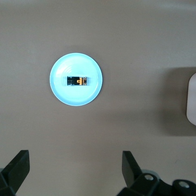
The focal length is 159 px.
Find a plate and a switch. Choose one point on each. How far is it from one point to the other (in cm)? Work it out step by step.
Plate: at (63, 90), depth ≈ 57.7 cm
Switch: at (77, 81), depth ≈ 53.9 cm
Gap in the image plane ≈ 6.2 cm
Depth gap = 57.7 − 53.9 = 3.8 cm
Straight-line distance = √(gap in the image plane² + depth gap²) = √(6.2² + 3.8²) = 7.3 cm
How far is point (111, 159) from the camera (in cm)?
61.4
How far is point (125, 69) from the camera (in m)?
0.57
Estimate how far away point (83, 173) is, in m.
0.62
